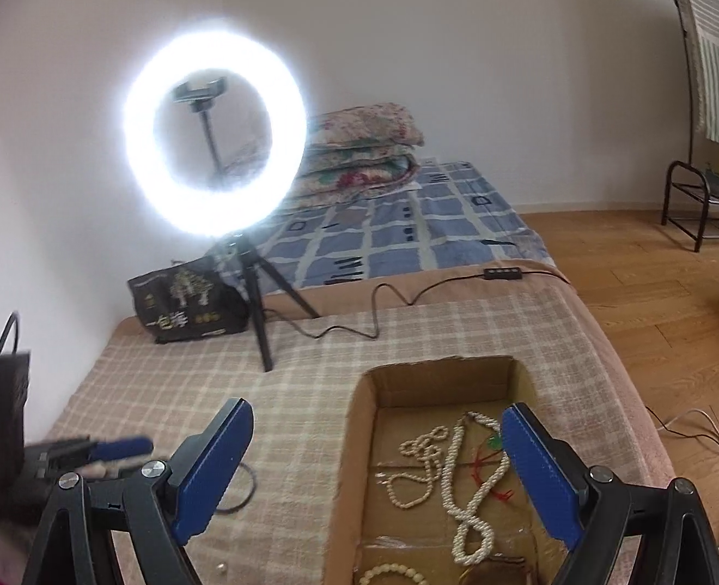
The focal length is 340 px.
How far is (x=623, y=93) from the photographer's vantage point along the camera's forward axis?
3.601 feet

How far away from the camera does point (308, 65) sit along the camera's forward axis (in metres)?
1.310

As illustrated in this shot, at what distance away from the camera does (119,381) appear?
1.707 feet

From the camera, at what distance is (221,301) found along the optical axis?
1.821ft

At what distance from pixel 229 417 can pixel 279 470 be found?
11.17 inches

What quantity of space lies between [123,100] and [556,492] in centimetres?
114.0

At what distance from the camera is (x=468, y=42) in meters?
1.164

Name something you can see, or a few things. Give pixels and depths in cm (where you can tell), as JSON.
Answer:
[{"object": "pearl necklace", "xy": [458, 495]}, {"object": "thinner bead chain", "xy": [431, 477]}, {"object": "cardboard box", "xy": [365, 392], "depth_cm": 34.1}]

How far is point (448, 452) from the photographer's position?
299mm

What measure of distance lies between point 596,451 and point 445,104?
152.9cm

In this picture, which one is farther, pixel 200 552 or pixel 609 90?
pixel 609 90

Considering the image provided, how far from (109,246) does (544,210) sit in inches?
73.98

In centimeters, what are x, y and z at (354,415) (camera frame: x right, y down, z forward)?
(-0.5, 11.7, 30.7)

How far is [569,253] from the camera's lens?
1.184 meters

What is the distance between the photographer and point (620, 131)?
122.2cm

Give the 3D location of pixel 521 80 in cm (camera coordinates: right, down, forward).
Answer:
(74.7, -101.7, 122.0)

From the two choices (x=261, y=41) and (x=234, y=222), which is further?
(x=261, y=41)

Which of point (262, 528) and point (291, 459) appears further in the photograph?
point (291, 459)
